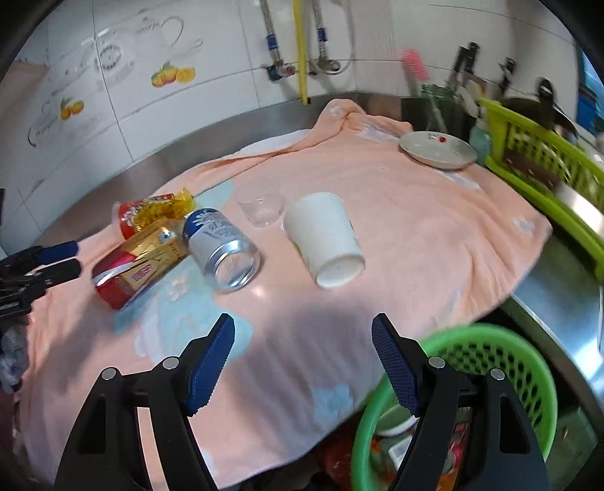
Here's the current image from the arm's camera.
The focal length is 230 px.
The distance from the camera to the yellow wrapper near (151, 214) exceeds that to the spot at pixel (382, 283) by 6.8 centimeters.
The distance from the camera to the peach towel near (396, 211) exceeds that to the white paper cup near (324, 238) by 9.1 centimeters.
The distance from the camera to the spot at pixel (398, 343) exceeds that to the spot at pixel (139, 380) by 2.4 centimeters.
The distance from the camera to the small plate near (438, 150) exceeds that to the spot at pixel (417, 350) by 34.1 centimeters.
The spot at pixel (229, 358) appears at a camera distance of 19.6 centimeters.
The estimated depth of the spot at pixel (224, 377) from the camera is 18.3 centimeters.
